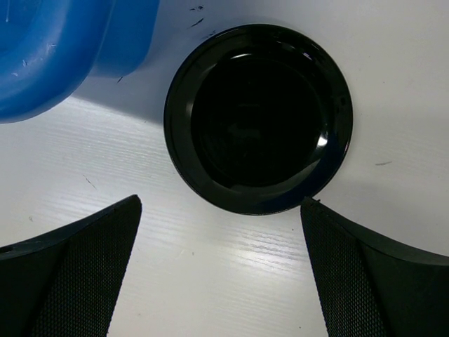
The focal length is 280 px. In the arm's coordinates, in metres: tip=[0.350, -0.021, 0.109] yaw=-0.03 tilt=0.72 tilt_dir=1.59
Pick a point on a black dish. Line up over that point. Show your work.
Black dish: pixel (258, 116)
Where the gripper would land: (229, 174)
Error right in the picture ≈ 0.024 m
Error up in the picture ≈ 0.048 m
Picture right, in the arm's axes = (cos(yaw), sin(yaw)) = (cos(-0.03), sin(-0.03)) = (1.000, -0.030)
Picture up, in the arm's axes = (-sin(yaw), cos(yaw)) = (0.030, 1.000)
Move = error right × picture right + error up × picture up = 0.024 × (1.000, -0.030) + 0.048 × (0.030, 1.000) = (0.025, 0.047) m
Target = tip + move = (0.350, -0.021) + (0.025, 0.047) = (0.375, 0.026) m
Distance to move = √(0.025² + 0.047²) = 0.053 m
Lined up before the move (within 0.02 m)? 0.053 ≥ 0.02, so no
